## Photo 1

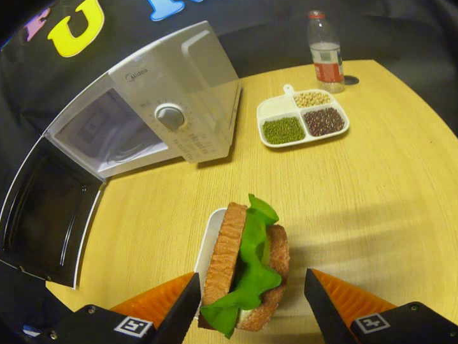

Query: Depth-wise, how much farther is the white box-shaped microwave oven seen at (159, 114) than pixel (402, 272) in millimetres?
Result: 129 mm.
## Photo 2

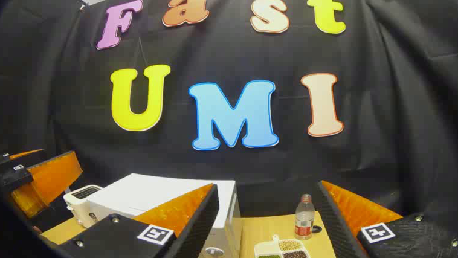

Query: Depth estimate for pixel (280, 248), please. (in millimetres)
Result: 494 mm.
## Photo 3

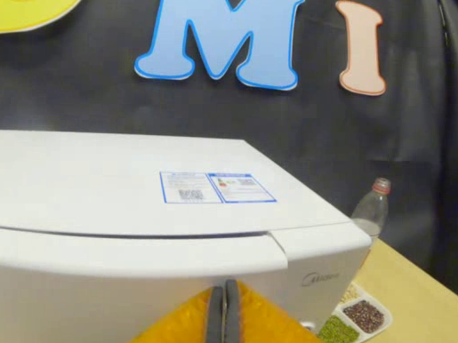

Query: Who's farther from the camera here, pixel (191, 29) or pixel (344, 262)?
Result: Pixel (191, 29).
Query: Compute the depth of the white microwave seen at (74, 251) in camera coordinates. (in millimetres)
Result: 134 mm.
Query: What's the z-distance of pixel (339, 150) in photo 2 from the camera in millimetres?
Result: 736 mm.
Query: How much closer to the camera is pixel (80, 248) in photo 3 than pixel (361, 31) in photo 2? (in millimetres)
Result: 524 mm.
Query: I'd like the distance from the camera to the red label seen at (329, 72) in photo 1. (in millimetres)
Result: 315 mm.
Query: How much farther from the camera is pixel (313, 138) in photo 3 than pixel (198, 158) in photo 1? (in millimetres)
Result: 306 mm.
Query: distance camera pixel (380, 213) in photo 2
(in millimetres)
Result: 77 mm.
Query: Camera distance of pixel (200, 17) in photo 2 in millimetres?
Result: 721 mm.
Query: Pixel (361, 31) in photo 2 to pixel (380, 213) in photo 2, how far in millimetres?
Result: 997 mm.
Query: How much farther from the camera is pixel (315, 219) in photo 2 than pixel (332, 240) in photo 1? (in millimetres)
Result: 426 mm.
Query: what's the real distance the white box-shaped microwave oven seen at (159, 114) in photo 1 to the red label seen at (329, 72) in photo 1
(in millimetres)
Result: 318 mm.
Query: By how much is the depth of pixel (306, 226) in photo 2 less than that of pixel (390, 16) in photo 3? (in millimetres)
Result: 129 mm.
